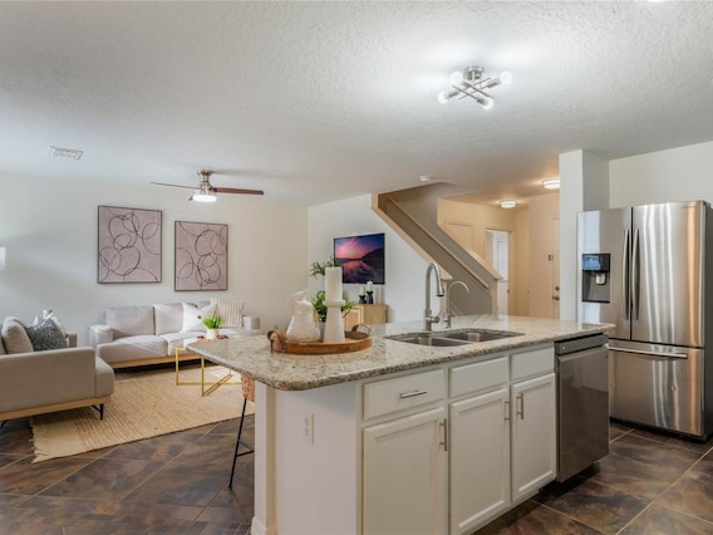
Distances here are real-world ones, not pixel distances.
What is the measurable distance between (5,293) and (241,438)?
154 inches

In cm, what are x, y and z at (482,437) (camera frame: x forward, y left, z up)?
(204, -61, -82)

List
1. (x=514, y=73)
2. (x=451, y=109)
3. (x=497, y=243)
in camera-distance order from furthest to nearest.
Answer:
(x=497, y=243), (x=451, y=109), (x=514, y=73)

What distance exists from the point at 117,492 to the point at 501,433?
2248mm

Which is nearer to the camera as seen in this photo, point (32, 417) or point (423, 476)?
point (423, 476)

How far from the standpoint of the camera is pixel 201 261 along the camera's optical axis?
662 cm

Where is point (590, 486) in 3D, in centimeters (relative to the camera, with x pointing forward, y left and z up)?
(256, -143, -133)

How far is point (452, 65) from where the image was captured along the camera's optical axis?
232 centimetres

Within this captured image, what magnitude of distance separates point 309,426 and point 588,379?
1846 mm

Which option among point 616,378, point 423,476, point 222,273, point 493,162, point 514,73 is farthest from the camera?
point 222,273

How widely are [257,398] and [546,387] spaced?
159 cm

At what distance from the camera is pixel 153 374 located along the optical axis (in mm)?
5395

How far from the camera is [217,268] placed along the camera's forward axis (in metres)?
6.77

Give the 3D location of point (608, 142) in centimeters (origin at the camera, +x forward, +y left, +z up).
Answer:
(366, -219, 109)

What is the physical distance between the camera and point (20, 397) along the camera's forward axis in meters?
3.46

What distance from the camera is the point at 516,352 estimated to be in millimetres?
2236

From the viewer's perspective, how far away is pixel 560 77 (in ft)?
8.02

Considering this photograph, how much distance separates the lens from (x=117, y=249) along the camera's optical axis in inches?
233

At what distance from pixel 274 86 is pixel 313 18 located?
0.77 m

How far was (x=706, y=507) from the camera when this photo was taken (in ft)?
7.58

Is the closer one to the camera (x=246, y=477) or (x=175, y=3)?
(x=175, y=3)

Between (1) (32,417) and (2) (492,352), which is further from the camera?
(1) (32,417)

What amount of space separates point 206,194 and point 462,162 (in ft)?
9.19
